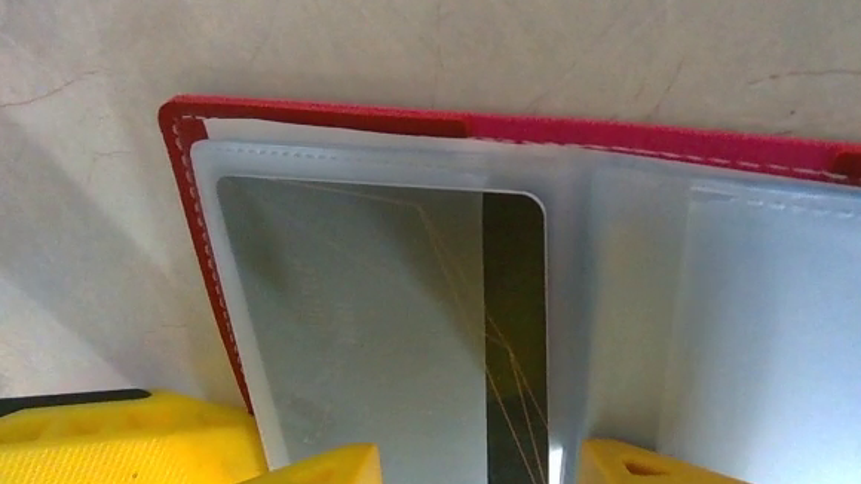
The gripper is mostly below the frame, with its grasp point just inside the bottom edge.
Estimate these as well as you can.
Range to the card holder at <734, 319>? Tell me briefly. About 74 mm from the camera.
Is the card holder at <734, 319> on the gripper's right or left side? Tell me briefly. From what I can see, right.
